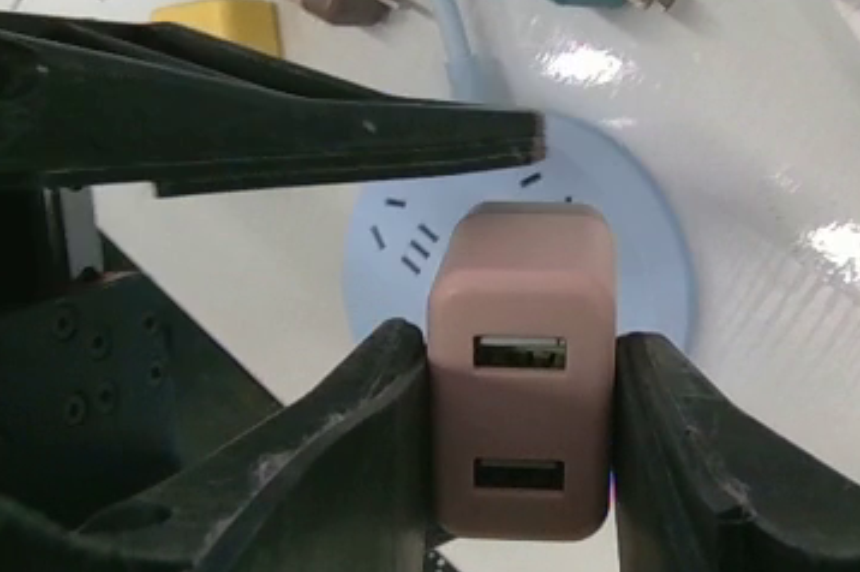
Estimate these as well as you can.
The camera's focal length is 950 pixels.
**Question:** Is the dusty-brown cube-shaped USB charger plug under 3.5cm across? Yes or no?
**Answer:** yes

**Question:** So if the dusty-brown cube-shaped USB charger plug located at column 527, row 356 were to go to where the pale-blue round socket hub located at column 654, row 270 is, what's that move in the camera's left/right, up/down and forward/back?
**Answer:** right by 3.2cm / up by 0.6cm / forward by 12.3cm

